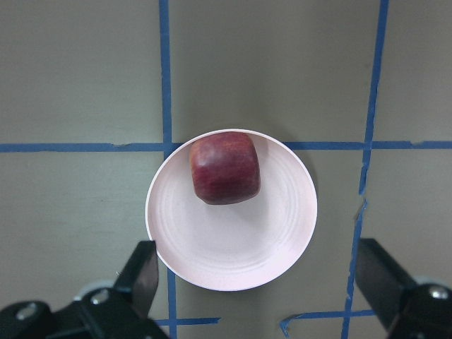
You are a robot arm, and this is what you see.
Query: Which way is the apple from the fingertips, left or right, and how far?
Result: 2.3 cm to the left
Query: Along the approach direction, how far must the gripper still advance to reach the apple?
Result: 16.2 cm
